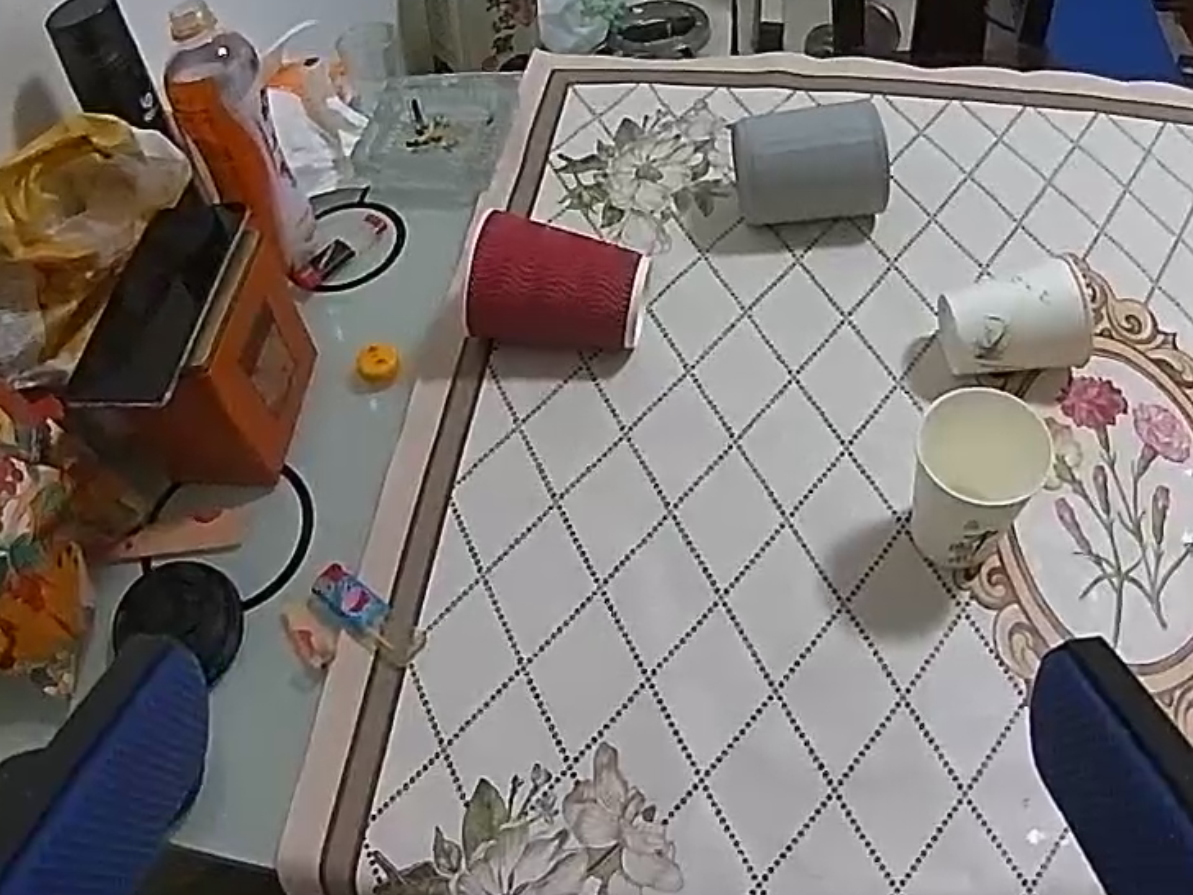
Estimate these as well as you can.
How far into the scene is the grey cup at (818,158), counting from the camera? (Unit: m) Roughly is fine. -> 0.69 metres
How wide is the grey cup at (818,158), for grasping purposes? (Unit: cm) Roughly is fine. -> 11 centimetres
